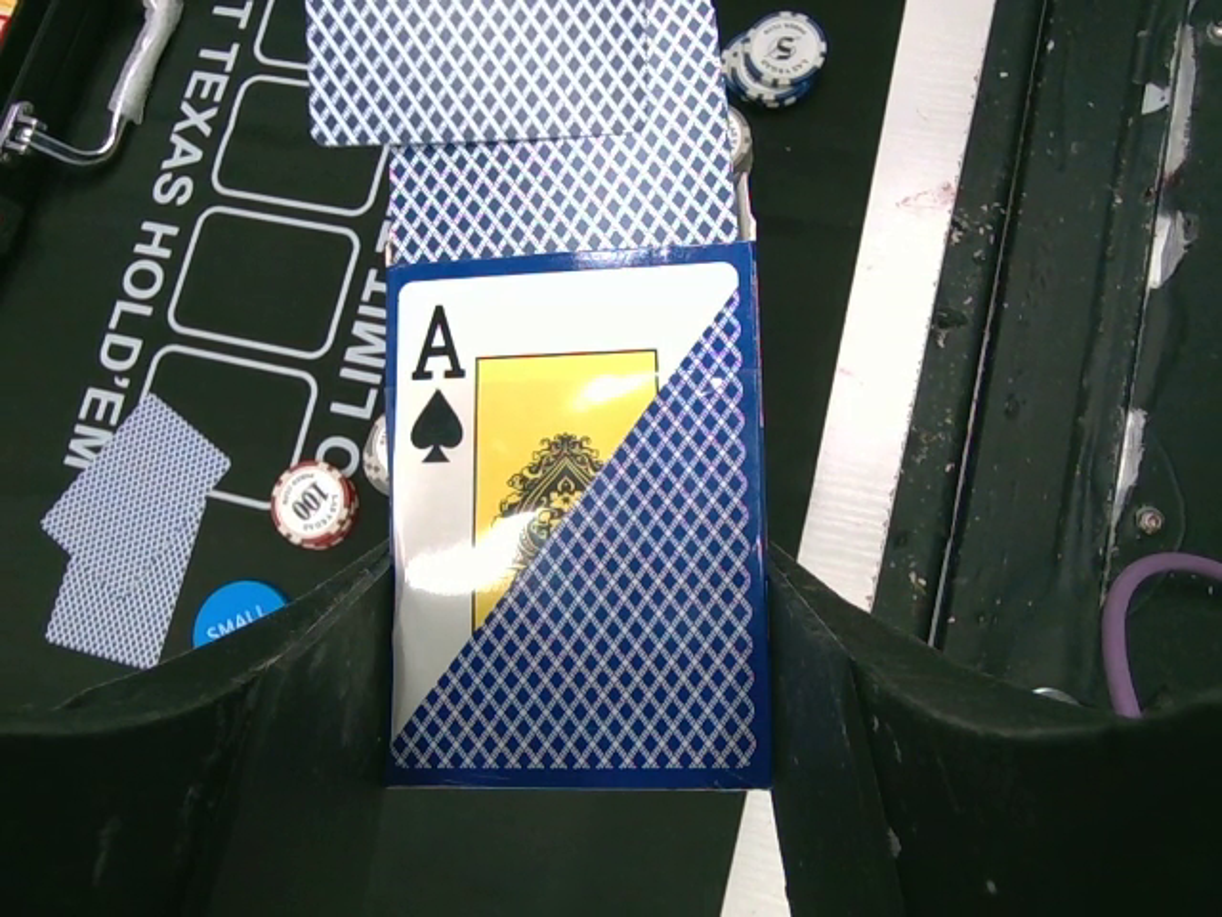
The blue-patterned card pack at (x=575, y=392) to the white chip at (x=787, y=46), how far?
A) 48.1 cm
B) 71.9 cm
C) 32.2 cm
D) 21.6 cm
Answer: C) 32.2 cm
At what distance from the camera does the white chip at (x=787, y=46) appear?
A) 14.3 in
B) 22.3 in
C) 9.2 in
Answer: A) 14.3 in
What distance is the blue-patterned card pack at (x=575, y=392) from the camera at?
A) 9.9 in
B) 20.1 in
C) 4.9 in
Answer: C) 4.9 in
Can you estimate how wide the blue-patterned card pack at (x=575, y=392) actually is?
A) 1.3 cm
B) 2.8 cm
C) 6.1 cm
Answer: C) 6.1 cm
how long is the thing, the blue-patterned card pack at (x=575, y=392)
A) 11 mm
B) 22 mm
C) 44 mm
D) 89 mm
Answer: D) 89 mm
